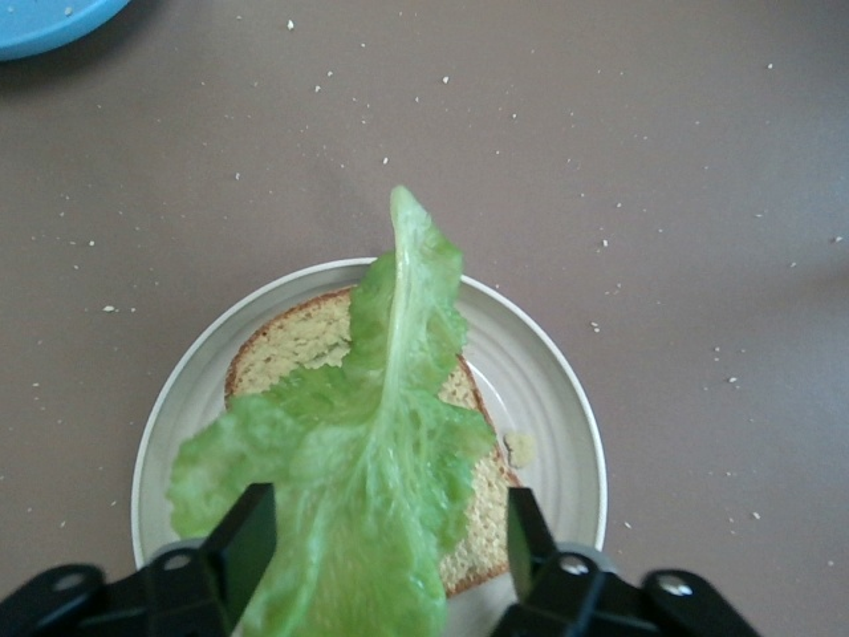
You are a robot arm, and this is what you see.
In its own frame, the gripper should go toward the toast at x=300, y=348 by 1.8 inches left and 1.6 inches up.
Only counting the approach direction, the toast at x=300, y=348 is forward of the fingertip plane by 2.7 inches.
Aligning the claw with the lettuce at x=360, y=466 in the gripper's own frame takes 0.4 inches left and 0.6 inches up.
